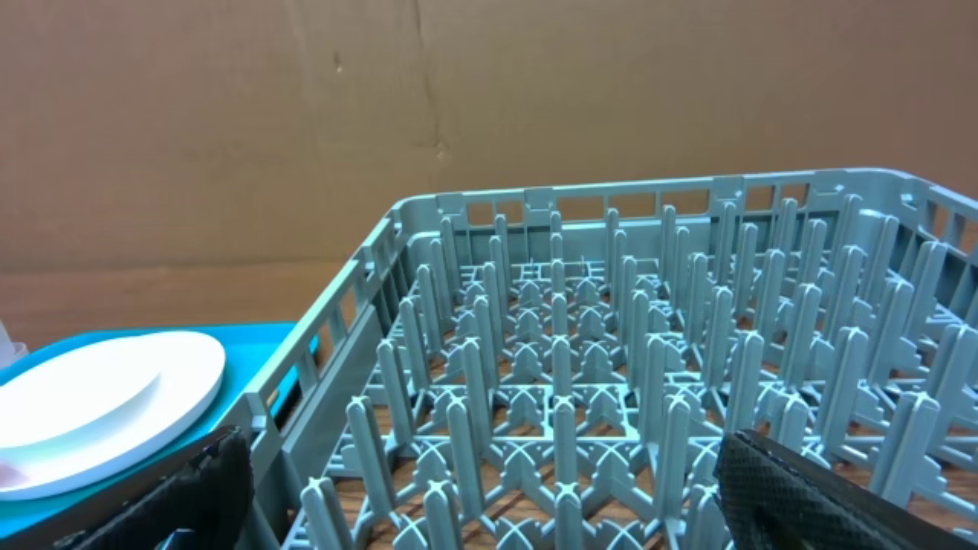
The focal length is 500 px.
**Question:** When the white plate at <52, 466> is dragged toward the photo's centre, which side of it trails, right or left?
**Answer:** left

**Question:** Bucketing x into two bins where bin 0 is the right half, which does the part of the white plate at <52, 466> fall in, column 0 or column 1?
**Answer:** column 1

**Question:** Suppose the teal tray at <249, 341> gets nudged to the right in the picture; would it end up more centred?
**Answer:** yes

